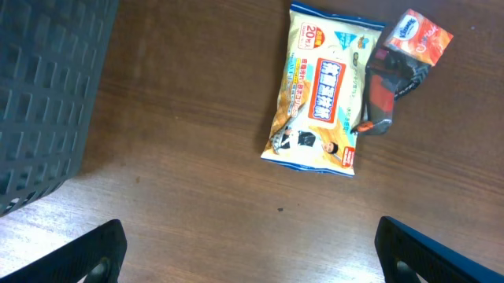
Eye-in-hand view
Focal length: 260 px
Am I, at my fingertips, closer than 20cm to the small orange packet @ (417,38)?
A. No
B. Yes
A
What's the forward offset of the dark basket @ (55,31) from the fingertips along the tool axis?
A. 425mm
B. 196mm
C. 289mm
B
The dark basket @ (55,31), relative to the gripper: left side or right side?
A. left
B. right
A
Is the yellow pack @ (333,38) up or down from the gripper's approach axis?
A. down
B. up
B
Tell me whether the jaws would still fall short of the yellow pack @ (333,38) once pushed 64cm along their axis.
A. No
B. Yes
A
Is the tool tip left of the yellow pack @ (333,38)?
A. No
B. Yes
B
